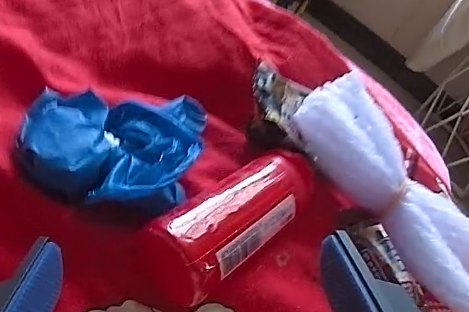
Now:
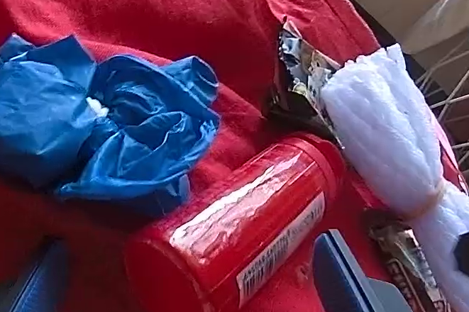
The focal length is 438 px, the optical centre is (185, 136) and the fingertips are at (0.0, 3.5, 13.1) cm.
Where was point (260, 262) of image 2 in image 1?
[235, 245]
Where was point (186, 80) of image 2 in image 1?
[179, 115]
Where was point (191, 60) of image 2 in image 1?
[183, 99]
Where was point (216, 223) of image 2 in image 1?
[203, 217]
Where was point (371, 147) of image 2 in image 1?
[336, 157]
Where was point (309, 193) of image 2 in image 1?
[279, 195]
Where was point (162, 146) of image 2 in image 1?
[159, 163]
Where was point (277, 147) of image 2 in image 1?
[255, 162]
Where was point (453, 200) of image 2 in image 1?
[417, 196]
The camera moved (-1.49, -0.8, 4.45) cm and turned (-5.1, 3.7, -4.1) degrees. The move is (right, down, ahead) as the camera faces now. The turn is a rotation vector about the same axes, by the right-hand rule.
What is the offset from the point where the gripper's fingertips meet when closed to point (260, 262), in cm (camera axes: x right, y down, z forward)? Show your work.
Match in image 1: (235, 245)
Lens distortion: small
Corrected for the turn = (235, 245) rotated by (5.1, -3.7, 4.1) degrees = (200, 206)
Parallax in x = 200 - 260 = -60 px
Pixels from centre = 200 - 185 = 15 px
Depth = (focal length * move right - pixels from centre * move ahead) / parallax = (438 * (-1.49) - 15 * 4.45) / (-60) = (-652.62 - 66.75) / (-60) = -719.37 / (-60) = 12.0 cm
Right of the camera: about 2.1 cm
Down from the camera: about 3.6 cm
Offset = (right, down, depth) - fingertips = (2.1, 3.6, 12.0) - (0.0, 3.5, 13.1) = (2.1, 0.1, -1.1) cm
Between the fingers? maybe
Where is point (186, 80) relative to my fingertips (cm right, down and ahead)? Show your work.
Match in image 1: (179, 115)
Lens distortion: small
Corrected for the turn = (179, 115) rotated by (5.1, -3.7, 4.1) degrees = (153, 74)
Parallax in x = 153 - 186 = -33 px
Pixels from centre = 153 - 185 = -32 px
Depth = (focal length * move right - pixels from centre * move ahead) / parallax = (438 * (-1.49) - (-32) * 4.45) / (-33) = (-652.62 - (-142.4)) / (-33) = -510.22 / (-33) = 15.5 cm
Right of the camera = (x - centre x) * depth / focal length = (186 - 185) * 15.5 / 438 = 0.0 cm
Down from the camera = (y - centre y) * depth / focal length = (80 - 136) * 15.5 / 438 = -2.0 cm
Offset = (right, down, depth) - fingertips = (0.0, -2.0, 15.5) - (0.0, 3.5, 13.1) = (0.0, -5.5, 2.4) cm
Between the fingers? no
